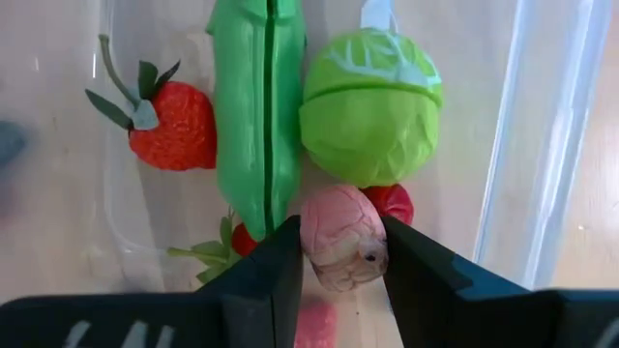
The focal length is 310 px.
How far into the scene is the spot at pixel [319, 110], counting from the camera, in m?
0.097 m
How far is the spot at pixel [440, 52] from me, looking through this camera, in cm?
13.2 cm
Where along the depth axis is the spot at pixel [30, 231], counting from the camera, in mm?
135 mm
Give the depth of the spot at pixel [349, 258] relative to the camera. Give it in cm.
8.5 cm
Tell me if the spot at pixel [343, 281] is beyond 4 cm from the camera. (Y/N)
Y
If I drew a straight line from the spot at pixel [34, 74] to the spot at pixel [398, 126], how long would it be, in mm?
146 mm
